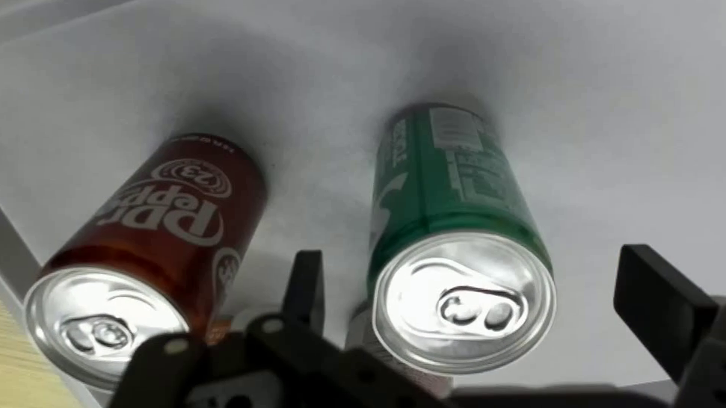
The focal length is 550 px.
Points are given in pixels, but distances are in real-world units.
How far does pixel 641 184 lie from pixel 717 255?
57mm

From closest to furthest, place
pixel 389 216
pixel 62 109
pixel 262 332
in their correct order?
pixel 262 332 → pixel 389 216 → pixel 62 109

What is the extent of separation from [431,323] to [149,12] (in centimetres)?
17.1

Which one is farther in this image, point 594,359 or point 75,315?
point 594,359

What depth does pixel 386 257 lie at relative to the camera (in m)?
0.150

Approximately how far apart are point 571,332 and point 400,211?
0.571ft

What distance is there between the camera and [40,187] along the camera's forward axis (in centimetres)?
27.2

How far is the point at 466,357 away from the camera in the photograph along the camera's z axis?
16.2cm

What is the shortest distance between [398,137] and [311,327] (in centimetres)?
10.9

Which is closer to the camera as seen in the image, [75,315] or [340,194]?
[75,315]

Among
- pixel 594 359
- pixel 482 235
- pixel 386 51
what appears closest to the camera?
pixel 482 235

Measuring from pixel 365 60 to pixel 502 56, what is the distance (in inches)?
2.21

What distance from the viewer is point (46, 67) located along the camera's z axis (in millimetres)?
242

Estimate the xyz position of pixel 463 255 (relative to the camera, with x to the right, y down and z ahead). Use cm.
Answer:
(2.7, 1.4, 14.8)

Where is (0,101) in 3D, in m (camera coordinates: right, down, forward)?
(-0.165, -0.047, 0.251)

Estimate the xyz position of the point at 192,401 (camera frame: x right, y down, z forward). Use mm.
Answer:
(-31, 36, 100)

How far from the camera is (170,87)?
9.54 inches

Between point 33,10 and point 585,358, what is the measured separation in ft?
1.018

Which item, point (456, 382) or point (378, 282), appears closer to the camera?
point (378, 282)

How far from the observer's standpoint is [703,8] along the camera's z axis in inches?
8.29

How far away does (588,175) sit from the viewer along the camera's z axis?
24.7 cm

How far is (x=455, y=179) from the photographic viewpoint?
0.170 meters

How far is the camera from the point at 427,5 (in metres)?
0.218
